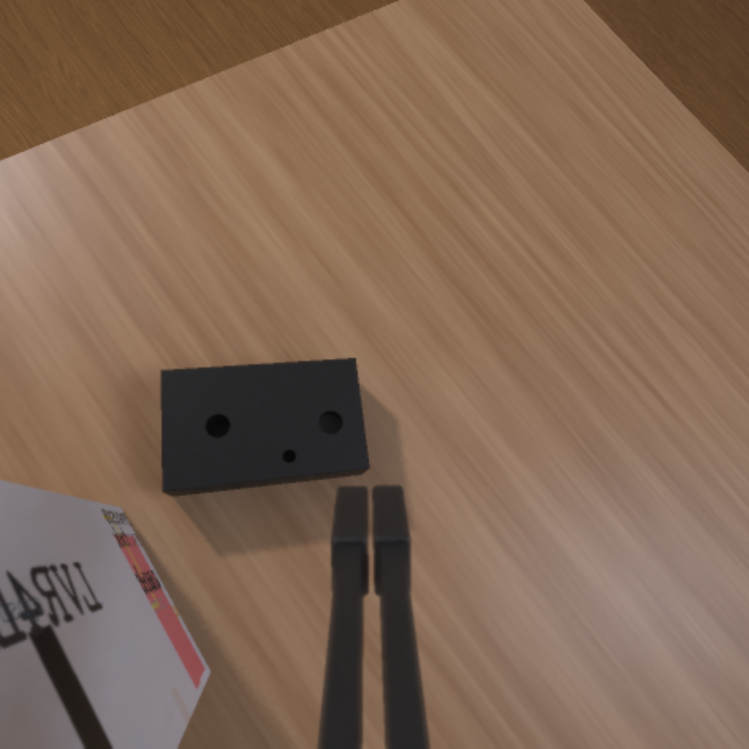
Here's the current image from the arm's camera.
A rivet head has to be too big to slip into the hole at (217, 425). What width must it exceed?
Approximately 10 mm.
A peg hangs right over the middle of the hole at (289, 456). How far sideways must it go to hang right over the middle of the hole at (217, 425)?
Approximately 33 mm.
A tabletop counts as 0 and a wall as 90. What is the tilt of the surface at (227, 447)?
Approximately 0°.
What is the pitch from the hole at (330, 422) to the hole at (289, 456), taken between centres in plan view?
Approximately 23 mm.
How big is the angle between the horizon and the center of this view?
Approximately 69°.
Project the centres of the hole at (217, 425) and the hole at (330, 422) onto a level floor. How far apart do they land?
Approximately 48 mm.
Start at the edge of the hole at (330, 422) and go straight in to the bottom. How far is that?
Approximately 7 mm.
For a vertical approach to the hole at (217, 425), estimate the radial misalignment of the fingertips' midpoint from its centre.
Approximately 61 mm.
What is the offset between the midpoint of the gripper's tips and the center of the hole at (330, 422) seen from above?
Approximately 43 mm.
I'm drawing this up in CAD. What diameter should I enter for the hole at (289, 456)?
Approximately 6 mm.
